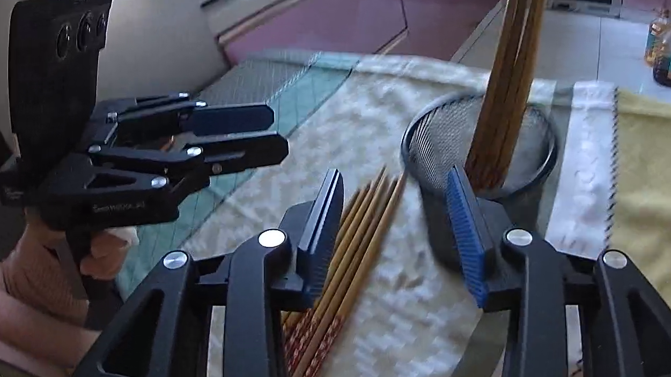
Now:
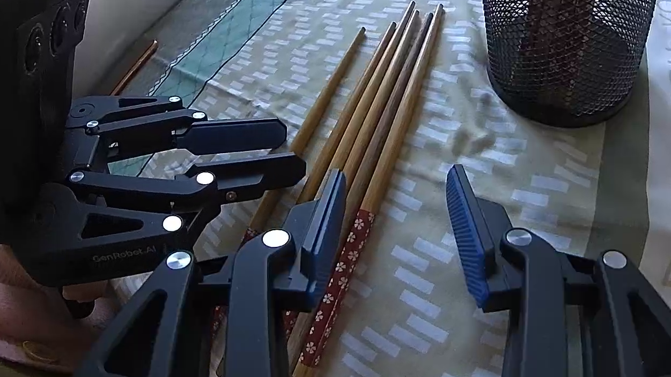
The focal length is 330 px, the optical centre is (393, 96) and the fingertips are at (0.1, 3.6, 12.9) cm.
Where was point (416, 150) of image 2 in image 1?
[373, 281]
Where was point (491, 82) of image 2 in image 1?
[428, 238]
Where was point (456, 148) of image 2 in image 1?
[398, 283]
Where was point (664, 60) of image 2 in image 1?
[562, 227]
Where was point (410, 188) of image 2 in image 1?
[367, 303]
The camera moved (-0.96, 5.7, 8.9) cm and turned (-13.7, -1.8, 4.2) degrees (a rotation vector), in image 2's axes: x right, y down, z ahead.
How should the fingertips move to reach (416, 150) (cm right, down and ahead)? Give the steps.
In image 1: (373, 281)
Lens distortion: too large to triangulate
Depth ≈ 14.9 cm
Right of the camera = (x - centre x) × depth / focal length = (416 - 393) × 14.9 / 330 = 1.0 cm
Down from the camera = (y - centre y) × depth / focal length = (150 - 96) × 14.9 / 330 = 2.4 cm
From the fingertips = (right, down, depth) - fingertips = (1.0, 2.4, 14.9) - (0.1, 3.6, 12.9) = (0.9, -1.2, 2.0) cm
Between the fingers? no
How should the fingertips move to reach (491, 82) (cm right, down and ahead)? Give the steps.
In image 1: (428, 238)
Lens distortion: too large to triangulate
Depth ≈ 16.2 cm
Right of the camera = (x - centre x) × depth / focal length = (491 - 393) × 16.2 / 330 = 4.8 cm
Down from the camera = (y - centre y) × depth / focal length = (82 - 96) × 16.2 / 330 = -0.7 cm
From the fingertips = (right, down, depth) - fingertips = (4.8, -0.7, 16.2) - (0.1, 3.6, 12.9) = (4.7, -4.3, 3.3) cm
Between the fingers? no
